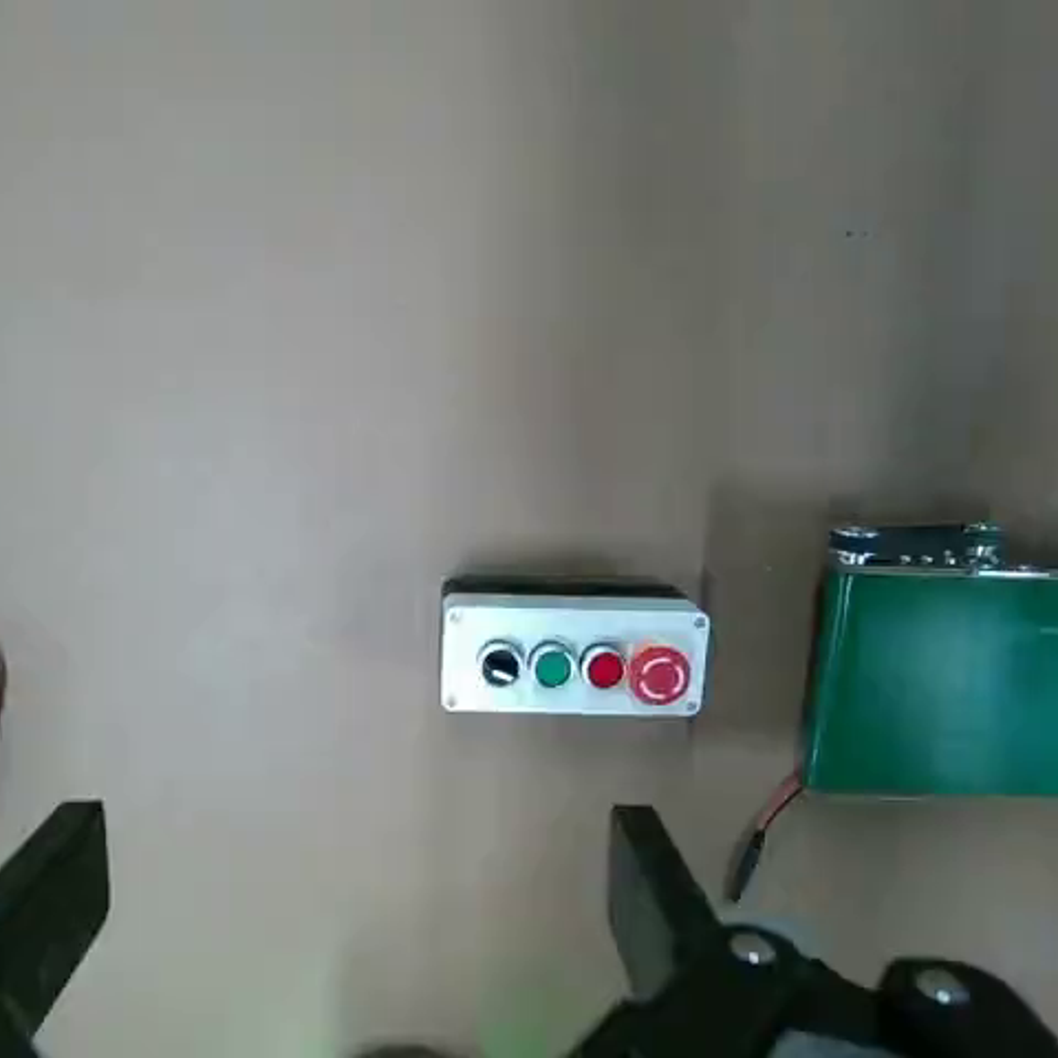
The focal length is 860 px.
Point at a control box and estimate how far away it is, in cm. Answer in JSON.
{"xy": [576, 653], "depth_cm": 54.9}
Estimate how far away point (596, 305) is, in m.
0.57
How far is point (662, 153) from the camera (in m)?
0.55
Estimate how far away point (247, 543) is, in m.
0.61
